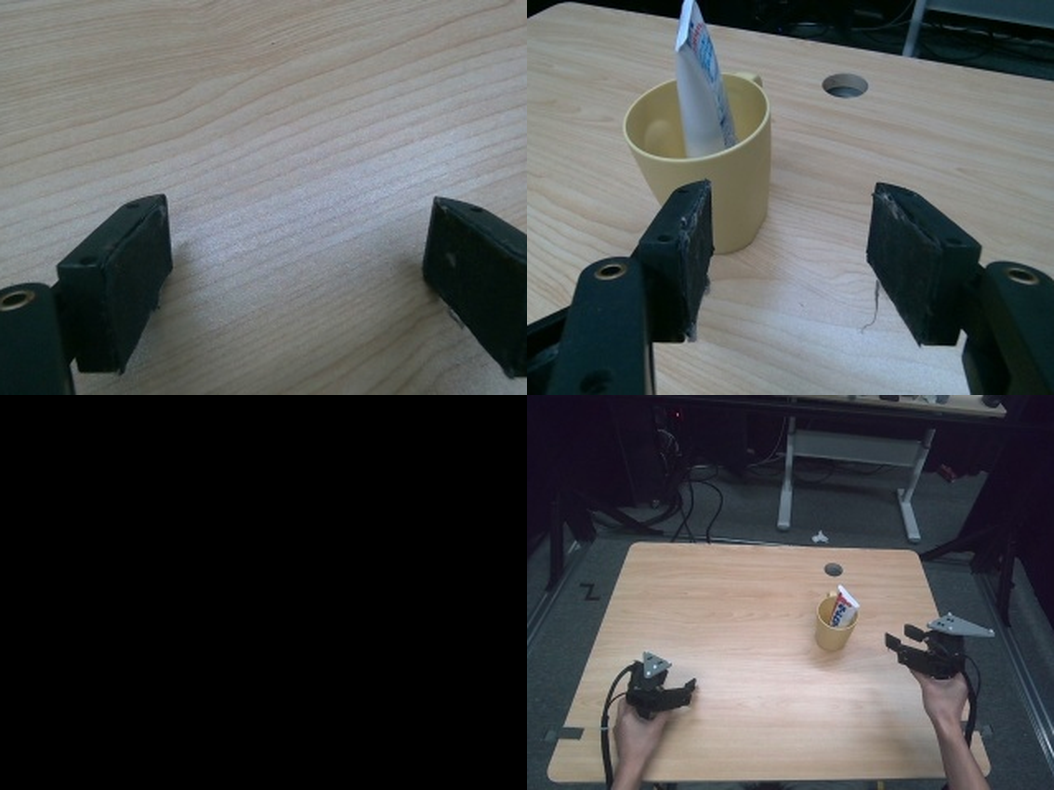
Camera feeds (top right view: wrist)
### Distance of the mug near <744, 193> from camera < 52 centimeters? Reply YES or NO.
YES.

### Could you estimate how far the tube near <699, 81> is from the camera in cm?
15.8 centimeters.

### Depth of the spot at pixel <674, 371> from the viewer in cm?
20.6 centimeters.

### Please tell me the depth of the spot at pixel <842, 32> as seen from the camera. Give it in cm.
178.6 centimeters.

